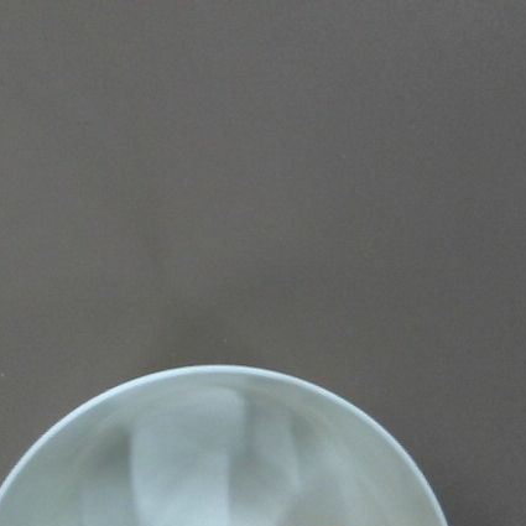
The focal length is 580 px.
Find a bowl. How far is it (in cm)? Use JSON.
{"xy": [182, 473], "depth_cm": 18.0}
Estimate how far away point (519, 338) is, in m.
0.191
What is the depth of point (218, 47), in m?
0.186
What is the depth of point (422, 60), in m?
0.190
